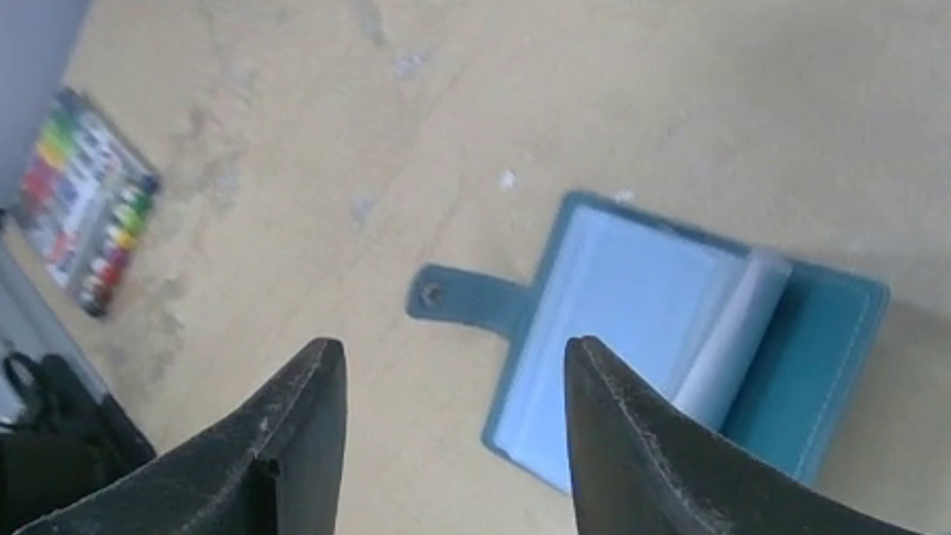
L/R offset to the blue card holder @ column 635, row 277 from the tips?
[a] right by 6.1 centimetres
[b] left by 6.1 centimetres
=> [a] right by 6.1 centimetres
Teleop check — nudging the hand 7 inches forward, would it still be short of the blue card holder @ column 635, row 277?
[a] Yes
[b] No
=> [b] No
